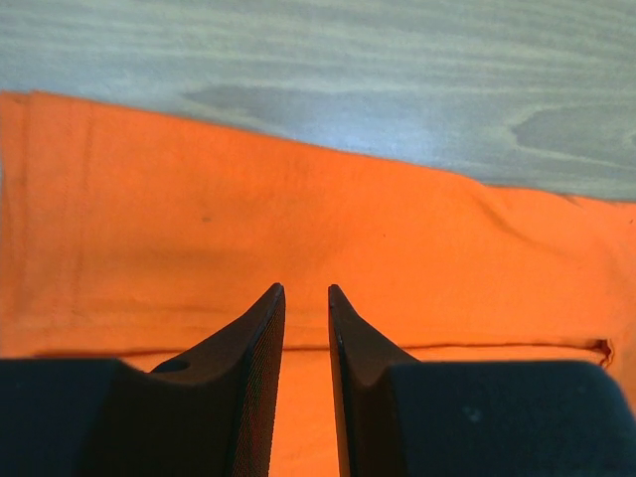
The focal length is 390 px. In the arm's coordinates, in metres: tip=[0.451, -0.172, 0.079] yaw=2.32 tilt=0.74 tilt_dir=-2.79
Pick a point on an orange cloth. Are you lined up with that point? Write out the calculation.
Orange cloth: pixel (151, 223)
Spot straight below the gripper: (271, 258)
Error right in the picture ~ -0.056 m
Error up in the picture ~ 0.022 m
Picture right, in the arm's axes = (cos(yaw), sin(yaw)) = (cos(2.32), sin(2.32)) = (-0.681, 0.732)
Picture up, in the arm's axes = (-sin(yaw), cos(yaw)) = (-0.732, -0.681)
Move = error right * picture right + error up * picture up = -0.056 * (-0.681, 0.732) + 0.022 * (-0.732, -0.681) = (0.022, -0.056) m
Target = tip + move = (0.451, -0.172) + (0.022, -0.056) = (0.473, -0.228) m
Distance to move = sqrt(0.022**2 + (-0.056)**2) = 0.060 m
Lined up (within 0.02 m)? 0.060 >= 0.02, so no
